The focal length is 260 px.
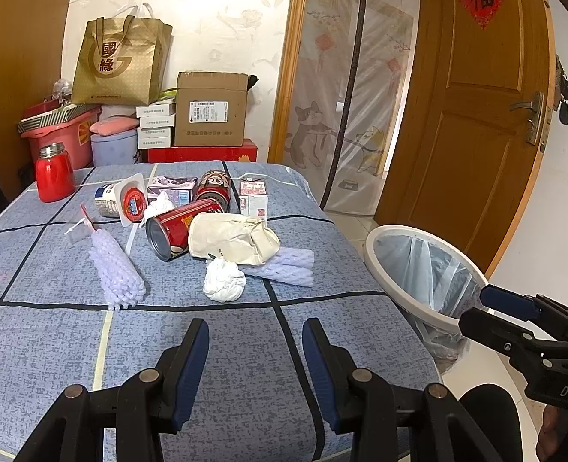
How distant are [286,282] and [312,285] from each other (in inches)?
1.06

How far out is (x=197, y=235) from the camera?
0.260 m

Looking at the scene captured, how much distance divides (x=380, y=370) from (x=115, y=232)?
34.2 centimetres

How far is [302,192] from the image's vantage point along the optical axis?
1.707 feet

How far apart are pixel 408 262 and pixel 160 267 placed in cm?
42.4

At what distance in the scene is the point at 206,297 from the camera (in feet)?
0.771

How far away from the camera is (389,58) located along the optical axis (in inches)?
47.39

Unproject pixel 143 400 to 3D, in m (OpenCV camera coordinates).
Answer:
(-0.039, 0.047, 0.055)

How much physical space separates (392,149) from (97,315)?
1.699 m

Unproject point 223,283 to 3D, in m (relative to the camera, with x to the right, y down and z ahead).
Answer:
(-0.054, 0.046, 0.227)

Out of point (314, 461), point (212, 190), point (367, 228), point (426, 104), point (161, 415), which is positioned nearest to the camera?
point (161, 415)

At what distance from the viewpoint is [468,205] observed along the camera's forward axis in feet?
2.723

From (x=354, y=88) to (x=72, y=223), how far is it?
1.439 m

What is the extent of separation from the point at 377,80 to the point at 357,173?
0.596 m

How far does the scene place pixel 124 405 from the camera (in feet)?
0.169

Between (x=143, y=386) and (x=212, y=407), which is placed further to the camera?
(x=212, y=407)

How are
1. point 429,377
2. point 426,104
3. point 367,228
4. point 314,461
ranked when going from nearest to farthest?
point 314,461 < point 429,377 < point 426,104 < point 367,228

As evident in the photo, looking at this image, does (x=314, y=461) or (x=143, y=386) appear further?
(x=314, y=461)

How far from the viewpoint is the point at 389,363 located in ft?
0.657

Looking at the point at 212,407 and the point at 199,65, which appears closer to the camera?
the point at 212,407

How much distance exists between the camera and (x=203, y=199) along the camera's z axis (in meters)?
0.306

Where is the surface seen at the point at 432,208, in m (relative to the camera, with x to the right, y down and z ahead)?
(0.698, -0.116, 1.094)

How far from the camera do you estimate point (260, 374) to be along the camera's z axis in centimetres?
17.5
